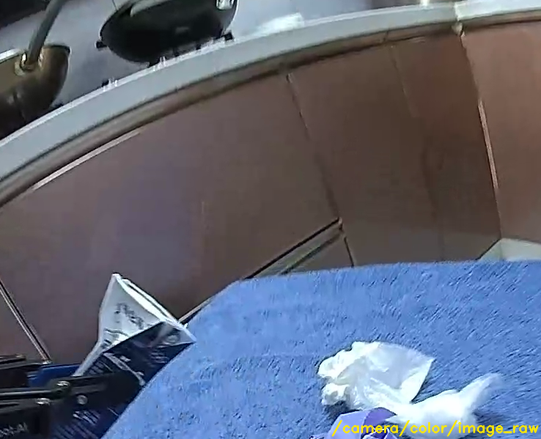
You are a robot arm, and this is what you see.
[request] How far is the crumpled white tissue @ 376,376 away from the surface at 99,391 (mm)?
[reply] 199
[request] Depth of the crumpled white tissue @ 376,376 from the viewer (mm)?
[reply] 311
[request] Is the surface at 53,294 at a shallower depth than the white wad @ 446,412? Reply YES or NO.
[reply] NO
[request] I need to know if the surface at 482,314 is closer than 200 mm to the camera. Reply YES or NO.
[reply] NO
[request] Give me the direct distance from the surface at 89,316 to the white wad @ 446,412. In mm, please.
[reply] 515
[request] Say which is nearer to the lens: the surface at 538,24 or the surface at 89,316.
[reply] surface at 89,316
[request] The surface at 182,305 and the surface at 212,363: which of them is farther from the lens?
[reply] surface at 182,305
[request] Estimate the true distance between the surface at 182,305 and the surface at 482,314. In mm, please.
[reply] 463
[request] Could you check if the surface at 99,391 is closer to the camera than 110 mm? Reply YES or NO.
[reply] NO
